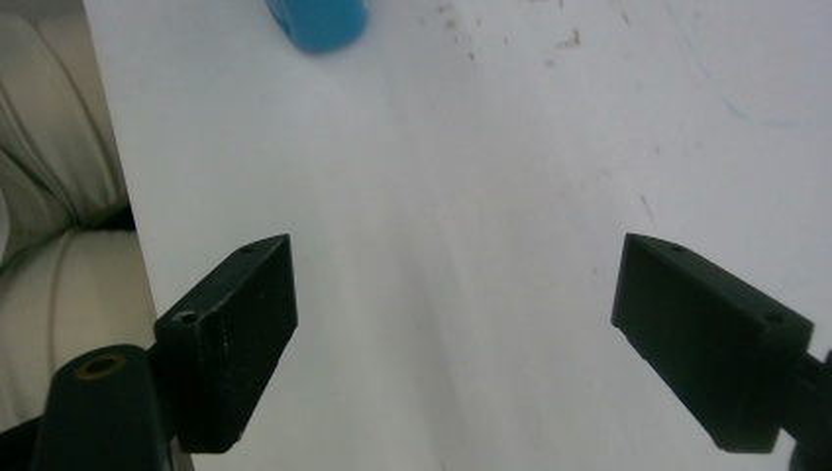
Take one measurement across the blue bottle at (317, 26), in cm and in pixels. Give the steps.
Actual span ≈ 4.1 cm
Opposite edges: (281, 26), (364, 26)
Span in the image = 364 − 281 = 83 px
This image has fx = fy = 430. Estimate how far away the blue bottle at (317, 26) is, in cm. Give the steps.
Distance from the camera = focal length × actual span / span in the image = 430 × 4.1 / 83 = 21.2 cm
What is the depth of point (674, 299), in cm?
8.2
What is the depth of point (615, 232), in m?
0.207
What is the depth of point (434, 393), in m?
0.193
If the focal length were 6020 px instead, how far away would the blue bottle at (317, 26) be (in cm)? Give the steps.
Distance from the camera = focal length × actual span / span in the image = 6020 × 4.1 / 83 = 297.4 cm
